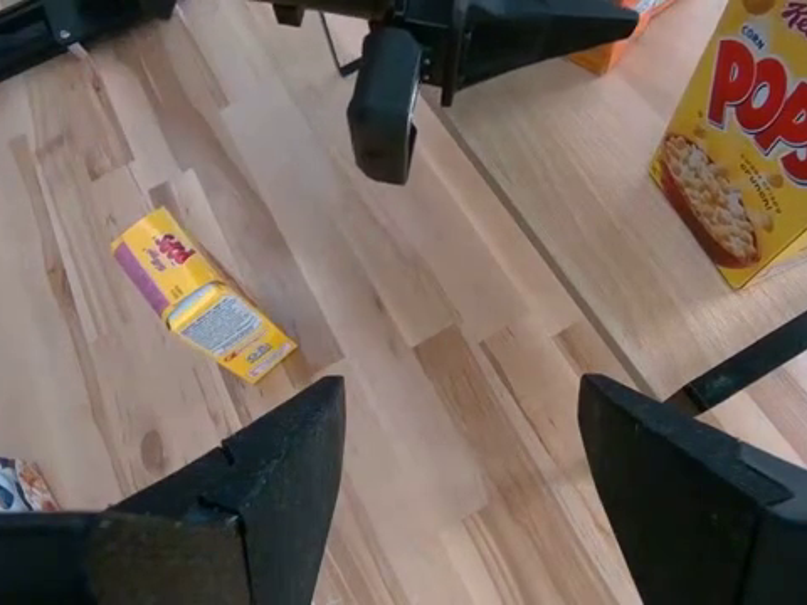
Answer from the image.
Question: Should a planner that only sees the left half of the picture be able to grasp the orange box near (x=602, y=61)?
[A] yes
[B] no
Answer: B

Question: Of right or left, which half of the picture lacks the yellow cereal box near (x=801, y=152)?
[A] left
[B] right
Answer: A

